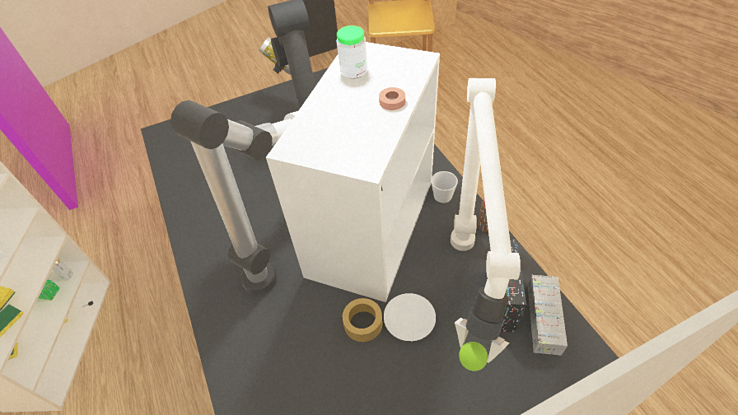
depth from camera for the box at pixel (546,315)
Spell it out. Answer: One hundred twenty-seven centimetres
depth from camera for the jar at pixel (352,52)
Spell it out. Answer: One hundred seventeen centimetres
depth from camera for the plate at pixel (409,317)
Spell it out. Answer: One hundred thirty-five centimetres
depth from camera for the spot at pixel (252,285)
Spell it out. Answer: One hundred forty-two centimetres
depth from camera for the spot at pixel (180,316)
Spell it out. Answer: Two hundred thirty-eight centimetres
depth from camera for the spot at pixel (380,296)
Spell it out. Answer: One hundred thirty-eight centimetres
